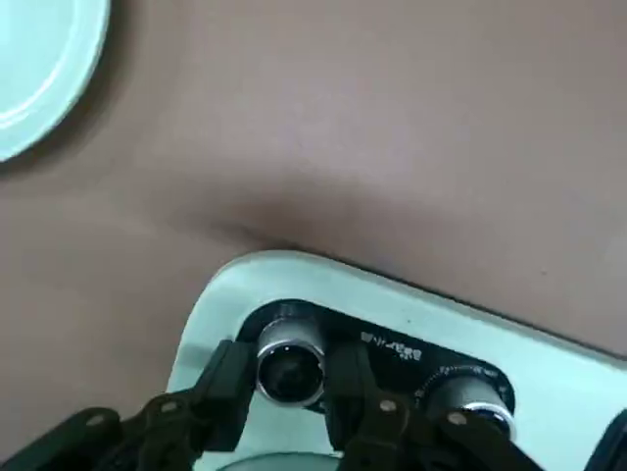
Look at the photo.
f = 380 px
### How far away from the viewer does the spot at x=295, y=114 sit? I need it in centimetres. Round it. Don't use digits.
Twenty-one centimetres

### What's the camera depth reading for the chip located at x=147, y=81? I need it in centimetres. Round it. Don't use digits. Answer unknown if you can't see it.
unknown

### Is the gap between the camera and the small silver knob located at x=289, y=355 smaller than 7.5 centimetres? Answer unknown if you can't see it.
No

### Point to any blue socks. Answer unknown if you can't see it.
unknown

